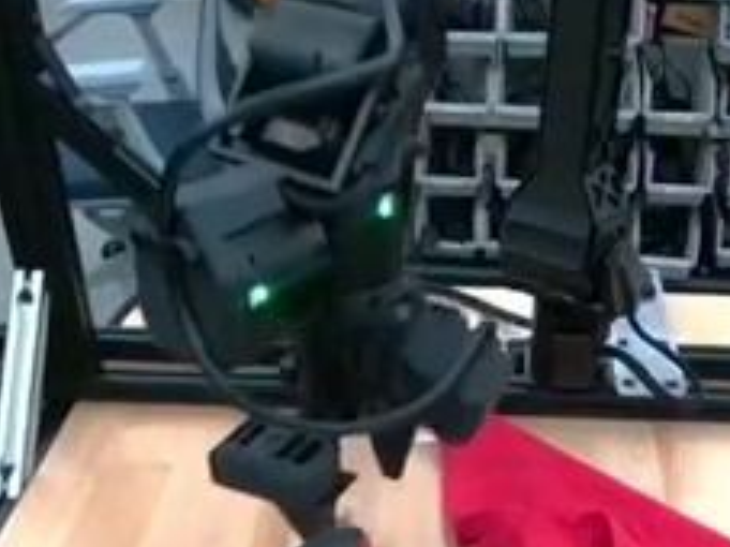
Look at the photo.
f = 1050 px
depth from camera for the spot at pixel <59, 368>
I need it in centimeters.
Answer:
The scene depth at the spot at pixel <59, 368> is 75.2 cm.
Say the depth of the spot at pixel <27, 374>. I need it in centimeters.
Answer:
The spot at pixel <27, 374> is at a depth of 70.3 cm.
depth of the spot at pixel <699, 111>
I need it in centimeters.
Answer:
In camera coordinates, the spot at pixel <699, 111> has a depth of 223.0 cm.
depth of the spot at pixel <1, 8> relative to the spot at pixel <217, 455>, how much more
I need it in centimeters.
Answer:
The depth gap between the spot at pixel <217, 455> and the farther spot at pixel <1, 8> is 15.7 cm.
